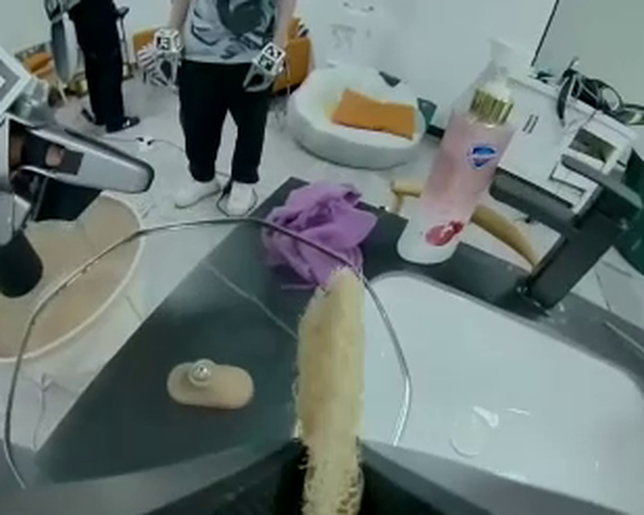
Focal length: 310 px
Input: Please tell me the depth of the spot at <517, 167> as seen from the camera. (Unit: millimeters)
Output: roughly 2060 mm
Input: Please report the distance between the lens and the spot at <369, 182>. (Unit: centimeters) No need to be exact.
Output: roughly 203 cm
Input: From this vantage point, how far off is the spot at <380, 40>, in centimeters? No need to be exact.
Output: roughly 226 cm
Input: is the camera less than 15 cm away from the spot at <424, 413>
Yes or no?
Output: no
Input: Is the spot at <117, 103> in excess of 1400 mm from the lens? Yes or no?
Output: yes
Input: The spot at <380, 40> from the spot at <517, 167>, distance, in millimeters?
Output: roughly 1440 mm
